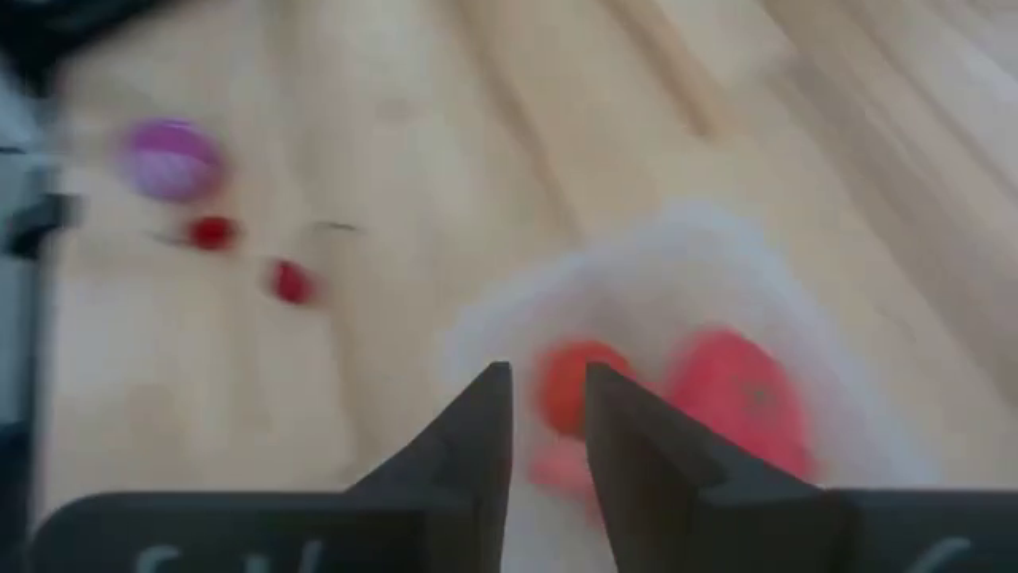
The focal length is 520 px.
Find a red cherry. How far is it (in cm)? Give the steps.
Position in the image: (291, 277)
Edge pixels: (272, 276), (314, 290)
Span in the image = sqrt((314 - 272)**2 + (290 - 276)**2) = 44 px
True span ~ 2.3 cm
Depth = focal length * true span / span in the image = 520 * 2.3 / 44 = 27.2 cm
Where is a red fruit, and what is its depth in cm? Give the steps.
Position in the image: (563, 363)
Edge pixels: (544, 416), (607, 345)
Span in the image = sqrt((607 - 544)**2 + (416 - 345)**2) = 95 px
True span ~ 3.7 cm
Depth = focal length * true span / span in the image = 520 * 3.7 / 95 = 20.3 cm
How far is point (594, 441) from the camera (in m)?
0.096
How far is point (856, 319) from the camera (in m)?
0.205
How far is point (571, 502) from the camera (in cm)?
21.0
